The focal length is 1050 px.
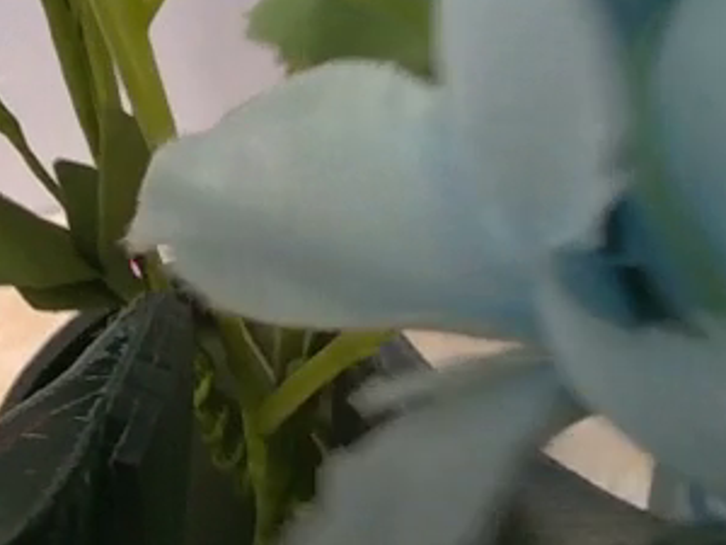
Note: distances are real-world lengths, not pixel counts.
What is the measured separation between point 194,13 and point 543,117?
0.303 meters

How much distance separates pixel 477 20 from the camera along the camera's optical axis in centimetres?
6.6

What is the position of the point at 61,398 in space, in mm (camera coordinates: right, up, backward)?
(-29, -12, -102)

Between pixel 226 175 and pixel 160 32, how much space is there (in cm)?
29.8

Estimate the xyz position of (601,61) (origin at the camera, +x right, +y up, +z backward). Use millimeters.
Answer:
(15, 13, -65)

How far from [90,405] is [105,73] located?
5.2 cm

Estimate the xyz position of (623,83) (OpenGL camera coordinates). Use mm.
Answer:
(16, 12, -67)

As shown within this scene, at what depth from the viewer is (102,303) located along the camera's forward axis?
0.471ft

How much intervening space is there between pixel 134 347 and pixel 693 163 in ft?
0.232

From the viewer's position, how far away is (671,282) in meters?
0.069

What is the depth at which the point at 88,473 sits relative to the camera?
87mm

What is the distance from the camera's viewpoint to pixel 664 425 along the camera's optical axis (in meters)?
0.068

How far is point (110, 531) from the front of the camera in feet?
0.308

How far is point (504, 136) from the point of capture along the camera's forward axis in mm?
67

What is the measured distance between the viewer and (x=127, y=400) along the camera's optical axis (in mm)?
104

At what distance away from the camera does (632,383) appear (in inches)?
2.68
